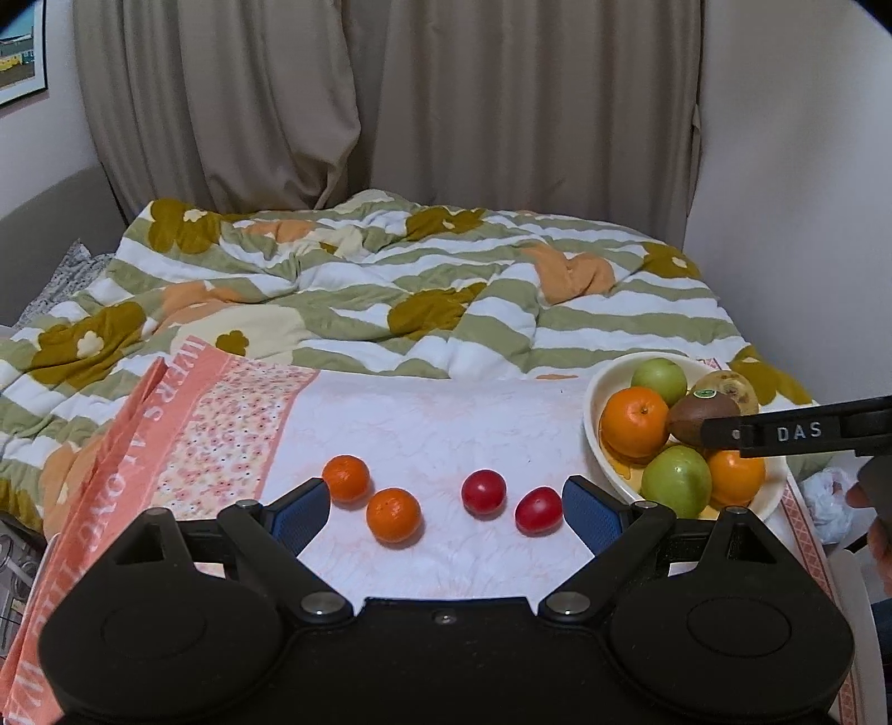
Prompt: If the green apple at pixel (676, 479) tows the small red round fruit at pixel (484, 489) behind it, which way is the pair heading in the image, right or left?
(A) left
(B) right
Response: (B) right

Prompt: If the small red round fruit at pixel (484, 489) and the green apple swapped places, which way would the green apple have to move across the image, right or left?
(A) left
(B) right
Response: (A) left

